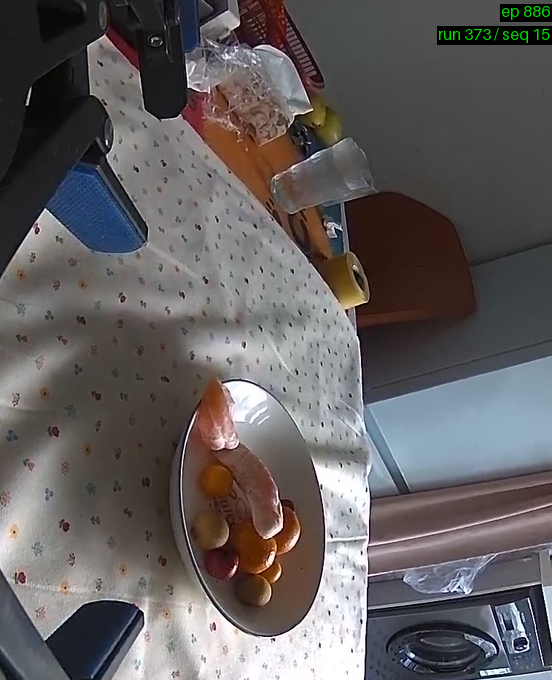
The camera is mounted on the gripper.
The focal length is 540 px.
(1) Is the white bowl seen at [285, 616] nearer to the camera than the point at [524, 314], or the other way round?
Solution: white bowl seen at [285, 616]
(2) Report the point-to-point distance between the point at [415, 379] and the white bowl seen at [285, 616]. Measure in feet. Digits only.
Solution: 3.0
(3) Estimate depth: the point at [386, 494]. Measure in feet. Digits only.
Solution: 4.6
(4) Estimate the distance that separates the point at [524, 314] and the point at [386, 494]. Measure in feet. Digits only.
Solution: 2.0
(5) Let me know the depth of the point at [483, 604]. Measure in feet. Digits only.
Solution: 5.1
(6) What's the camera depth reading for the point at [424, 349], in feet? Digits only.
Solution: 4.3
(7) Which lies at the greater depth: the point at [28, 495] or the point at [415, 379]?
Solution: point at [415, 379]
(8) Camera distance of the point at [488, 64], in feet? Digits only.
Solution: 4.0
